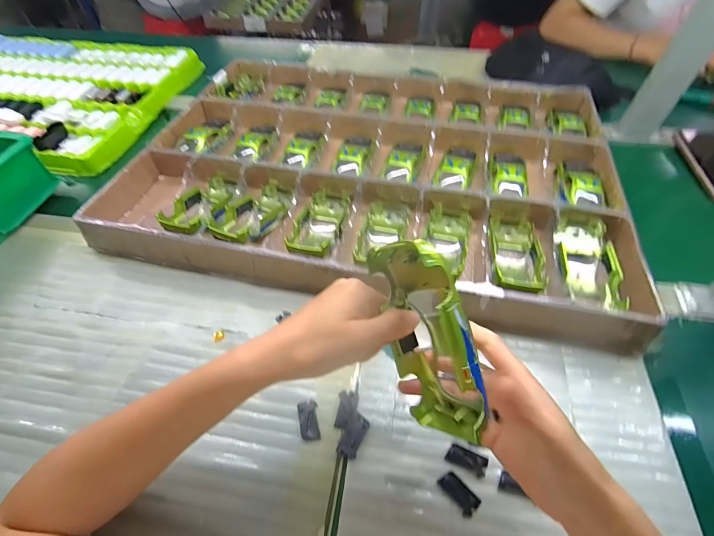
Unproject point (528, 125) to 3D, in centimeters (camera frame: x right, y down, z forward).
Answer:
(27.3, -22.6, 56.0)

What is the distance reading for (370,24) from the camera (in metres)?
2.14

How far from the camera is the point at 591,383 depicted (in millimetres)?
336

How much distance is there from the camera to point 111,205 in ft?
1.53

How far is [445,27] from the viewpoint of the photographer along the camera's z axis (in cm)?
192.3

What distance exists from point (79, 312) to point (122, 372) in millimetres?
110

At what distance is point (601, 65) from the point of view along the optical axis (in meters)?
0.63

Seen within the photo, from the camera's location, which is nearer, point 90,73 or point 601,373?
point 601,373

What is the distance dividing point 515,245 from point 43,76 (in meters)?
0.94

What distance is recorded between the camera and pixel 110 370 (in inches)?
13.91

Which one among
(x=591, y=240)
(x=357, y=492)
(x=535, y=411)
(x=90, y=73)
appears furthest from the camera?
(x=90, y=73)

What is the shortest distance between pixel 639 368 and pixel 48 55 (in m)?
1.18

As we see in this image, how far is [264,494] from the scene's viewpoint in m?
0.30

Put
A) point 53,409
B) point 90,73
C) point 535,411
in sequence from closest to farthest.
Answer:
point 535,411, point 53,409, point 90,73

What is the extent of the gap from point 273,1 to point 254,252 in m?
1.79

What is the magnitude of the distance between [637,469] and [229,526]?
1.108ft

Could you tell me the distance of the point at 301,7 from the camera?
1.61 meters

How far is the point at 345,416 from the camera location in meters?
0.33

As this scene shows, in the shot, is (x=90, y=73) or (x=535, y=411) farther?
(x=90, y=73)

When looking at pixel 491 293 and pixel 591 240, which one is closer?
pixel 491 293

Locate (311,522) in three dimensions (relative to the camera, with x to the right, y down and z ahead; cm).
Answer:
(-3.7, 20.4, 28.2)

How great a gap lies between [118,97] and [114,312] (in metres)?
0.48

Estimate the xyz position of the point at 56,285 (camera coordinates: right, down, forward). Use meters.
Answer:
(-0.364, 0.021, 0.426)
